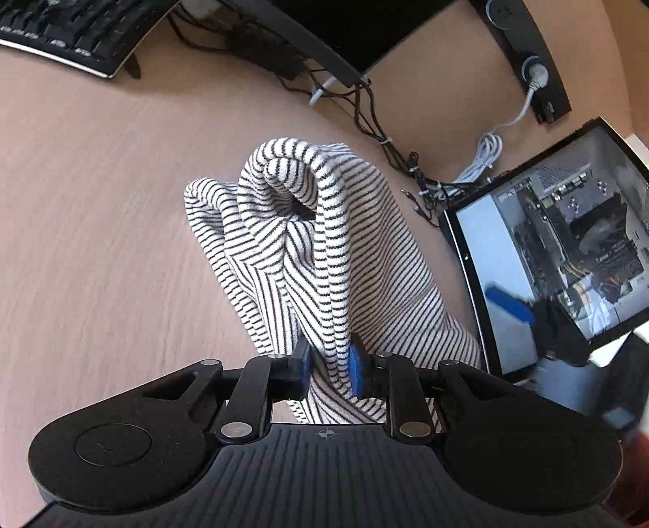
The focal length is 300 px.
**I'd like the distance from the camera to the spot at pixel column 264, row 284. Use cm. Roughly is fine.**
14

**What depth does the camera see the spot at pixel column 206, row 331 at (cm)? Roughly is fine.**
15

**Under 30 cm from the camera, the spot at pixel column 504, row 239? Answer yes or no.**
no

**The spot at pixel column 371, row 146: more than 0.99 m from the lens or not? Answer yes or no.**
no

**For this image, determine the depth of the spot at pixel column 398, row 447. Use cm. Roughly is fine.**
5

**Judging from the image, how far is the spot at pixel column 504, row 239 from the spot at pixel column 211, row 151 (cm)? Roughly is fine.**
47

